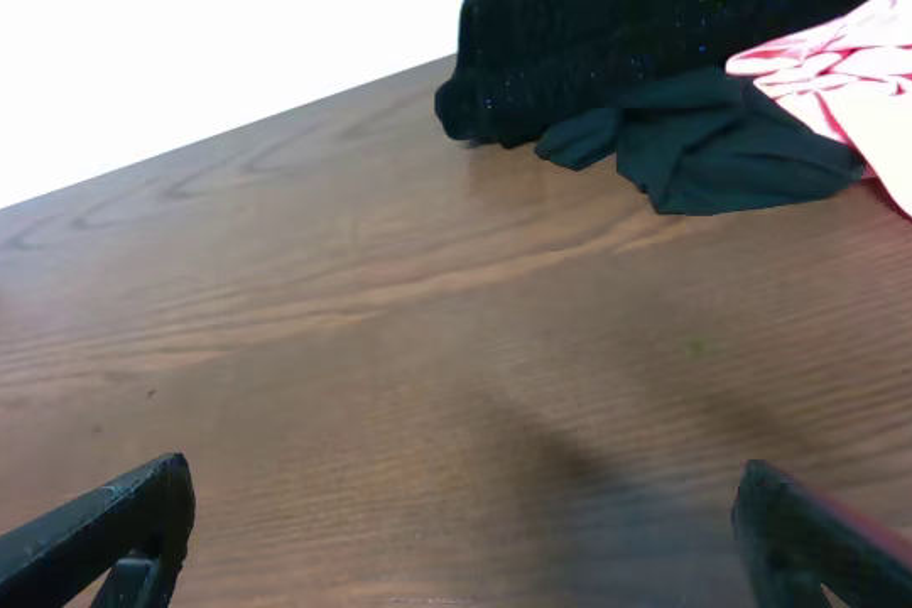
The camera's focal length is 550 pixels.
| the black fabric garment @ column 715, row 151 longest dimension | 155 millimeters |
| viewer distance to the black fabric garment @ column 715, row 151 | 321 millimeters |
